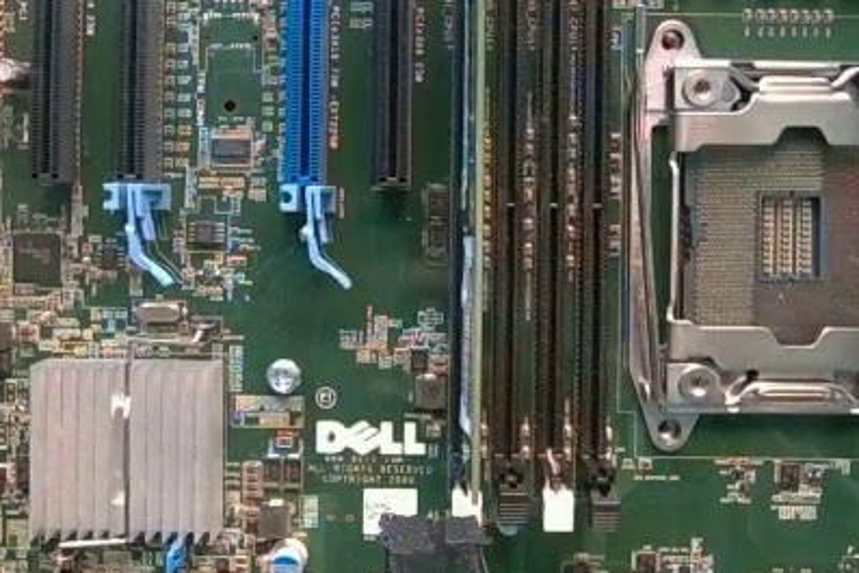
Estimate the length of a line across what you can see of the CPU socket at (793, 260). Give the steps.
True span: about 8.4 cm
Endpoints: (790, 414), (797, 64)
Span in the image = sqrt((797 - 790)^2 + (414 - 64)^2) = 350 px
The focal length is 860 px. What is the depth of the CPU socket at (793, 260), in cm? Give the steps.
Depth = focal length * true span / span in the image = 860 * 8.4 / 350 = 20.6 cm
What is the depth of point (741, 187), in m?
0.204
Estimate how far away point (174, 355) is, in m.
0.209
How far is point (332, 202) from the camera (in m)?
0.208
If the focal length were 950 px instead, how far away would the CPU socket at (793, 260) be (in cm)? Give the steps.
Depth = focal length * true span / span in the image = 950 * 8.4 / 350 = 22.8 cm
